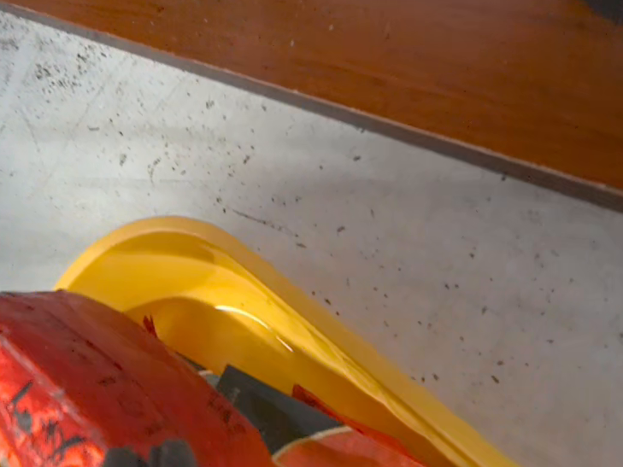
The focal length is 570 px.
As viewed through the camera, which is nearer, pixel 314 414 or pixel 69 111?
pixel 314 414

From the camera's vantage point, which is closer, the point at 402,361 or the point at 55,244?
the point at 402,361

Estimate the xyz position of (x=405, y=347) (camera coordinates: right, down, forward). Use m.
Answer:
(0.030, 0.037, 0.237)

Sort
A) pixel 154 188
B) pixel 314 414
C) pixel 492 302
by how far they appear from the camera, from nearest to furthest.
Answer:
pixel 314 414 → pixel 492 302 → pixel 154 188

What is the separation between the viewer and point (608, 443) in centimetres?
21.9

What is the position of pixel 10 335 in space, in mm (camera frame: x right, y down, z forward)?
(-61, 20, 110)

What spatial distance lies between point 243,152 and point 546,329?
13.1cm

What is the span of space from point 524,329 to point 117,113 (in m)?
0.20

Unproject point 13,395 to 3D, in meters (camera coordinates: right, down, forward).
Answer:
(-0.058, 0.030, 0.106)

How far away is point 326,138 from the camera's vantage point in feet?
0.87

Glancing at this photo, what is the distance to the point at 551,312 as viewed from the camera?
0.23 metres

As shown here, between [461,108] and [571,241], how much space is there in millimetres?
55

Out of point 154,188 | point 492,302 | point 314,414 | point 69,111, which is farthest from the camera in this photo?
point 69,111

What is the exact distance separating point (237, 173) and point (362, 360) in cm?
12.4

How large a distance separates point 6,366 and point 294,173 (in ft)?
0.57

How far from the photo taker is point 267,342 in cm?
24.3

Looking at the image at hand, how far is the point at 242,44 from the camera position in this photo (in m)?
0.27

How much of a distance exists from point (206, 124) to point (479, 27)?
12.3 cm

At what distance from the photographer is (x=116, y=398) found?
10.7 cm

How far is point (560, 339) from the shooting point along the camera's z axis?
0.23m

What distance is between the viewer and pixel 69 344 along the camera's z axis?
0.11m

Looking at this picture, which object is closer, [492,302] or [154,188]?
[492,302]

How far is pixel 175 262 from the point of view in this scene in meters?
0.22
